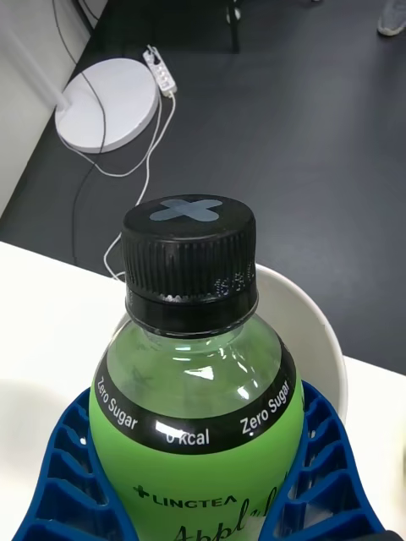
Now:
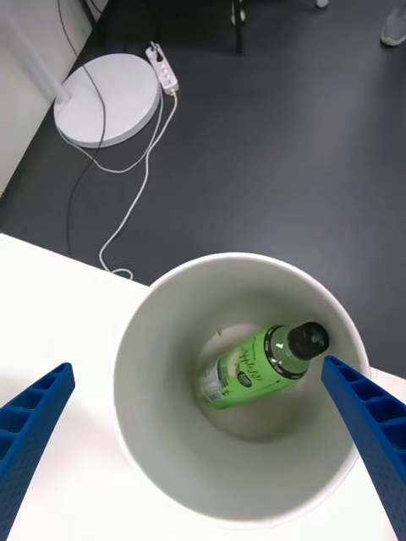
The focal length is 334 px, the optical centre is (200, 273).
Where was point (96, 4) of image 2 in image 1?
[93, 11]
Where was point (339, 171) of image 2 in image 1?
[339, 165]
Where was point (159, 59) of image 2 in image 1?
[156, 62]
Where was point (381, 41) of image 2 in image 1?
[378, 32]
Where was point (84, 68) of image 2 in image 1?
[83, 74]
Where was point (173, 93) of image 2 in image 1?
[171, 95]
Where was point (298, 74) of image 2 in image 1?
[295, 70]
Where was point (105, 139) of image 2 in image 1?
[106, 144]
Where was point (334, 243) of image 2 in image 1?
[336, 238]
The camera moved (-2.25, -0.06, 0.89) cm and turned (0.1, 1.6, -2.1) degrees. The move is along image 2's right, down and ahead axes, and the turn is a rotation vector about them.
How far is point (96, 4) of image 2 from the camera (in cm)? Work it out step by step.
Same point in image 1: (93, 11)
Lens distortion: too large to triangulate
Estimated depth ≈ 183.7 cm
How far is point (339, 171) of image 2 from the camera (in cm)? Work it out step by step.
Same point in image 1: (339, 165)
Lens distortion: small
With the camera's turn undone = (339, 165) rotated by (-0.1, -1.6, 2.1) degrees = (332, 172)
Disparity in x = 332 - 339 = -7 px, too small to triangulate
Estimated depth ≈ 132.2 cm
